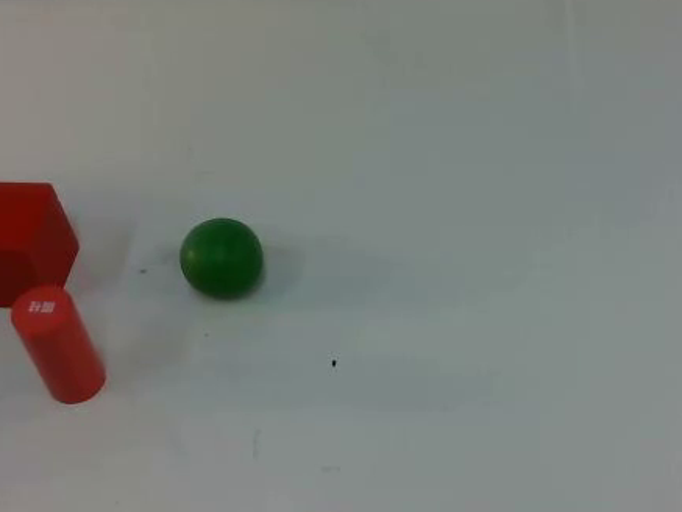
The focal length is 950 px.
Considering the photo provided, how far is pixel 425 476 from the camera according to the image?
437mm

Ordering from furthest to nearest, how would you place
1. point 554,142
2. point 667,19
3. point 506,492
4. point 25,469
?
point 667,19
point 554,142
point 25,469
point 506,492

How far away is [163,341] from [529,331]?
194 mm

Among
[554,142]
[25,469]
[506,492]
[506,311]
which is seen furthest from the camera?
[554,142]

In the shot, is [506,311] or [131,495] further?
[506,311]

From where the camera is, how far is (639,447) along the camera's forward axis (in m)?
0.439

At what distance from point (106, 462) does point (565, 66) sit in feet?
1.312

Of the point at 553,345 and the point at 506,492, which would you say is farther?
the point at 553,345

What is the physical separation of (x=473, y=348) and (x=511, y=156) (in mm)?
155

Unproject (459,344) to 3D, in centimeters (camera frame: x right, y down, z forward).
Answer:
(6.2, 4.6, 49.1)

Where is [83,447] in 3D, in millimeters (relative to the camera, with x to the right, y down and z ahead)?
(-125, 93, 465)

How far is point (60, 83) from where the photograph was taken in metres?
0.677

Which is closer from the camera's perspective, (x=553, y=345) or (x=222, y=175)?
(x=553, y=345)

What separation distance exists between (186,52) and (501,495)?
0.410 metres

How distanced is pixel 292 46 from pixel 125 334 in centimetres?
27.2

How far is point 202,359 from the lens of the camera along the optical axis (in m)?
0.497

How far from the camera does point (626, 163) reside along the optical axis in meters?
0.579

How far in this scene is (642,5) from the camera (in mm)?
697

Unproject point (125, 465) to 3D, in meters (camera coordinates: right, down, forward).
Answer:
(-0.103, 0.101, 0.456)

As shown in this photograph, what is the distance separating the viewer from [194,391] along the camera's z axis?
484mm

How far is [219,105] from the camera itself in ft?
2.128

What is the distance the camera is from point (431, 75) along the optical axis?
65.6 centimetres

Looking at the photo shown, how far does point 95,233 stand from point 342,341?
0.171m
